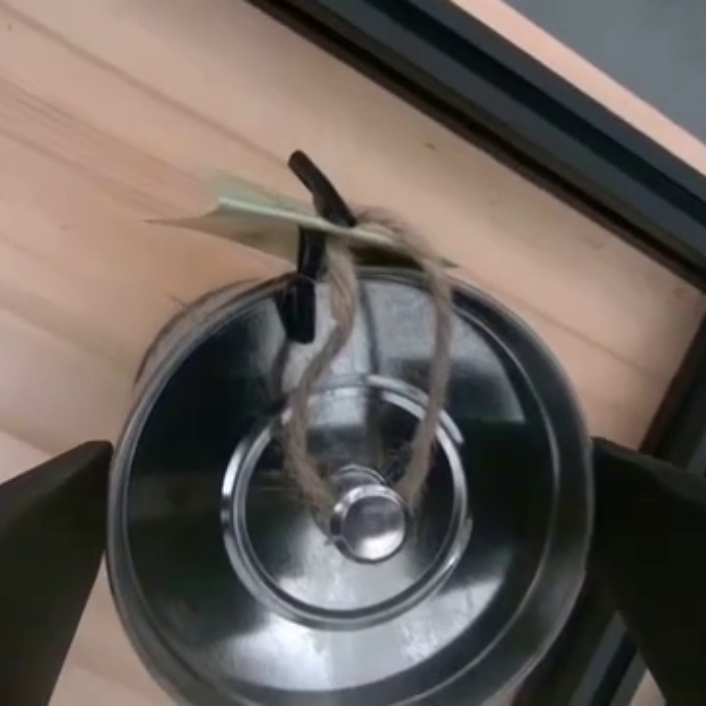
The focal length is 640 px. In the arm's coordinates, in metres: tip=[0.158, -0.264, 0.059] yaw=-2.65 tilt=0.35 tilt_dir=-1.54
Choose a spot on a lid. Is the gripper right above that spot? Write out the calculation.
Lid: at (377, 601)
Going straight down, the gripper lands at: (347, 464)
Error right in the image ≈ 0.002 m
Error up in the image ≈ -0.019 m
Image right, in the arm's axes = (cos(yaw), sin(yaw)) = (cos(-2.65), sin(-2.65)) = (-0.882, -0.472)
Image up, in the arm's axes = (-sin(yaw), cos(yaw)) = (0.472, -0.882)
Move = error right × image right + error up × image up = 0.002 × (-0.882, -0.472) + (-0.019) × (0.472, -0.882) = (-0.011, 0.016) m
Goal = tip + move = (0.158, -0.264) + (-0.011, 0.016) = (0.147, -0.248) m
Distance to move = √((-0.011)² + 0.016²) = 0.019 m
Lined up (within 0.02 m)? 0.019 < 0.02, so yes
